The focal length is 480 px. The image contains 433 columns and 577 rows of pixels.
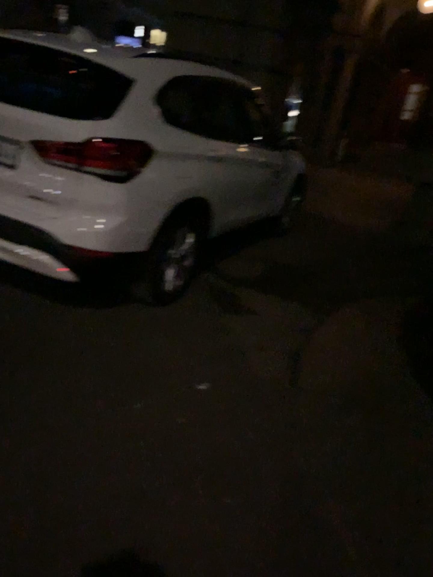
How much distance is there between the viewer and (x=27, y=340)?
245cm

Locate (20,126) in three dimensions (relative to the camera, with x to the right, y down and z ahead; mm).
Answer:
(-1010, -807, 2498)

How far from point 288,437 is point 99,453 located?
845 millimetres

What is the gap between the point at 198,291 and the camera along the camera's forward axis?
3533 millimetres

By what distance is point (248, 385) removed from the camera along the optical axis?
251cm

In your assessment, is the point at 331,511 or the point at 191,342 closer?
the point at 331,511

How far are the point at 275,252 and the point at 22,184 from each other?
8.80 ft

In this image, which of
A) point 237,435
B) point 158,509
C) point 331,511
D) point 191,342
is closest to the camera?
point 158,509

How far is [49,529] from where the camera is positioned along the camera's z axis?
4.98ft

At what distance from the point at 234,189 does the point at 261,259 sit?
45.2 inches

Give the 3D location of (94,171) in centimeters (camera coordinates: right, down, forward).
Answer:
(-62, -57, 247)

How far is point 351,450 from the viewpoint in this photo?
7.14 ft

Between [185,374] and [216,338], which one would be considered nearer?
[185,374]

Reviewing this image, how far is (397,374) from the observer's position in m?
2.92

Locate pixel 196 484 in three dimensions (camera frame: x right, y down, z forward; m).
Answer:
(-0.07, 0.76, 1.80)

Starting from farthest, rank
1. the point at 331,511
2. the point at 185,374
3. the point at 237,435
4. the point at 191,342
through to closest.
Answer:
the point at 191,342, the point at 185,374, the point at 237,435, the point at 331,511

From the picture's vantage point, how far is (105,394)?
219 centimetres

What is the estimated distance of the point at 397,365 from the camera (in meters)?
3.03

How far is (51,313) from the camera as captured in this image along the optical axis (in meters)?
2.77

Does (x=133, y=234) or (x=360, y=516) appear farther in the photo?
(x=133, y=234)

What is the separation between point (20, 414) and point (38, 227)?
1037 mm

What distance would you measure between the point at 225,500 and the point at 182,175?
176 centimetres

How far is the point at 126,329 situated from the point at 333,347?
4.32 feet
